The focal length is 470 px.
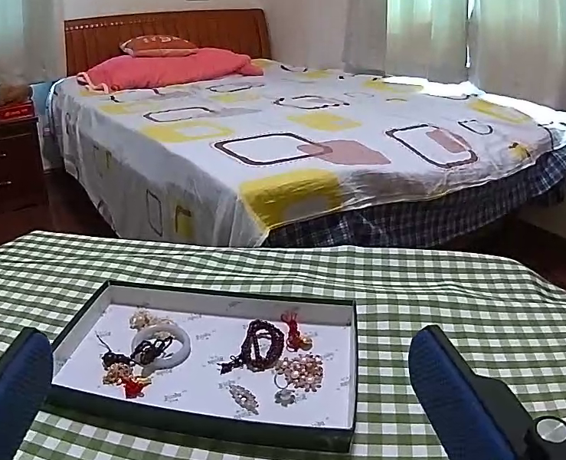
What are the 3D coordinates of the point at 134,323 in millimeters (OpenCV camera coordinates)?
(-185, 120, 570)

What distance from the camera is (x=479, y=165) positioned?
4.104 feet

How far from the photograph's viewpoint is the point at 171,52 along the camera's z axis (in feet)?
7.74

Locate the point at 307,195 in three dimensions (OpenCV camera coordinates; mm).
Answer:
(47, -65, 903)

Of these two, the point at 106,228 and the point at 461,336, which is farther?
the point at 106,228

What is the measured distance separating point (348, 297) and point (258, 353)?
0.16 meters

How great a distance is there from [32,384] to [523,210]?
6.871 ft

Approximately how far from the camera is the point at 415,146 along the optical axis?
1222mm

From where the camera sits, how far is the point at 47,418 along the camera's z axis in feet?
1.37

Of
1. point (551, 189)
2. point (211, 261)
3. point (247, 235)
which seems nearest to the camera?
point (211, 261)

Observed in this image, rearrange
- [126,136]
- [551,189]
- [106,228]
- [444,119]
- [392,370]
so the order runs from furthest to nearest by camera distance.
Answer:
1. [106,228]
2. [551,189]
3. [444,119]
4. [126,136]
5. [392,370]

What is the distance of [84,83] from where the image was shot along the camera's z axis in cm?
222.8

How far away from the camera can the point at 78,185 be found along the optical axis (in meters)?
2.47

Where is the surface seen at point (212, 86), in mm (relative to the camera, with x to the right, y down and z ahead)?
(-325, -675, 2137)

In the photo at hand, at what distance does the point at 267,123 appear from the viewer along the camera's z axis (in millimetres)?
1310

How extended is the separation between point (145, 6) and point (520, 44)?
7.017 feet

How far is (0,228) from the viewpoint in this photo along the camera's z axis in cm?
198.8

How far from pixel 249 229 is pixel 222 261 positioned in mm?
108

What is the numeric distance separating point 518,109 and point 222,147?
127.8cm

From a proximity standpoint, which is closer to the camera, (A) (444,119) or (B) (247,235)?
(B) (247,235)

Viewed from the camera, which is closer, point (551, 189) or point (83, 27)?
point (551, 189)

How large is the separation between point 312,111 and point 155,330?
1.11m

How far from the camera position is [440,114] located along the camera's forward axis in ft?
4.99
